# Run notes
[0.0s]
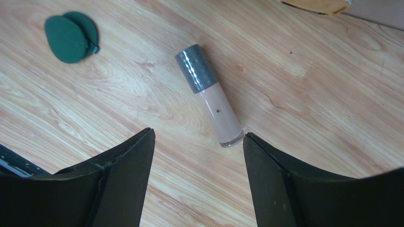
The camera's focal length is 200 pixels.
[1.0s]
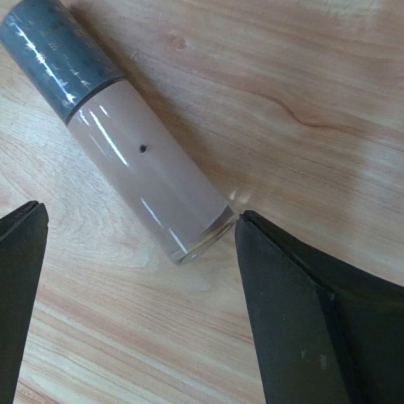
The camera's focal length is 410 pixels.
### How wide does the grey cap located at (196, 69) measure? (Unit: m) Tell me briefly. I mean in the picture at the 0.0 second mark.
Just about 0.029 m.

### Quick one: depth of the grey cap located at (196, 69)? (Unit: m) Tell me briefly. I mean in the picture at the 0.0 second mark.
Close to 0.213 m.

